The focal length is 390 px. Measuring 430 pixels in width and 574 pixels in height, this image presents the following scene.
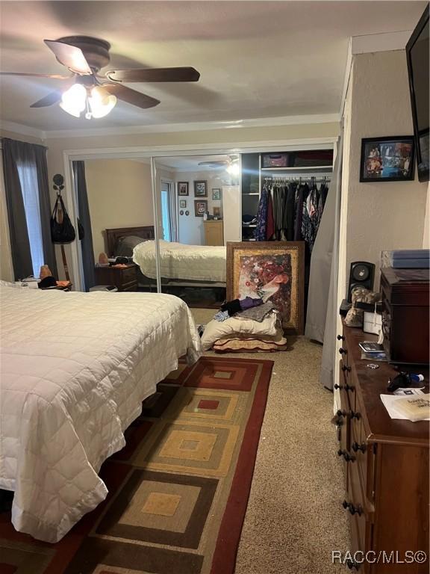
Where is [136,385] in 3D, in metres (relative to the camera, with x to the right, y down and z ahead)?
(-0.44, 0.56, 2.22)

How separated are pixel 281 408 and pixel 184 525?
4.06 feet

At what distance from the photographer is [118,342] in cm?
212

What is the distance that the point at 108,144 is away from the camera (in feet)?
15.0

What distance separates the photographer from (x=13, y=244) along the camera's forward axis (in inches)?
167

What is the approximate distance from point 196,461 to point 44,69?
2708 millimetres

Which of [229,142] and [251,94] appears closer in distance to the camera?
[251,94]

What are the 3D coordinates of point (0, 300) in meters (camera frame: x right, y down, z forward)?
(-1.64, 0.10, 2.97)

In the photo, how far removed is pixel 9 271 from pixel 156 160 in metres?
2.06

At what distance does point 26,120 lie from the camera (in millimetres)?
4105

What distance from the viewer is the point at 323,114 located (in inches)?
157

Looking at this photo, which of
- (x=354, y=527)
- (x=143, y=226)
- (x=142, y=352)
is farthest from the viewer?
(x=143, y=226)

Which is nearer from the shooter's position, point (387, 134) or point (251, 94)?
point (387, 134)

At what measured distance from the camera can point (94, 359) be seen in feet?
6.22

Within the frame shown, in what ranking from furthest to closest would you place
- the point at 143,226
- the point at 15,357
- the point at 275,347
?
the point at 143,226 → the point at 275,347 → the point at 15,357

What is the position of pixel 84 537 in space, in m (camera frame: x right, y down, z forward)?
(-0.59, 1.13, 1.76)

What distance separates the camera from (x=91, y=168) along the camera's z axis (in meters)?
4.75

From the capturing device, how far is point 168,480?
6.97 ft

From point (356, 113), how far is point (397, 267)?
1.04 metres

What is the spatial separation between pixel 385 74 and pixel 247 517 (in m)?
2.36

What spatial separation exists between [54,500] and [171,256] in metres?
3.57

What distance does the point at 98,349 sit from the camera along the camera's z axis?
1.99 m

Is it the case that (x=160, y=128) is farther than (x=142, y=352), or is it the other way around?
(x=160, y=128)
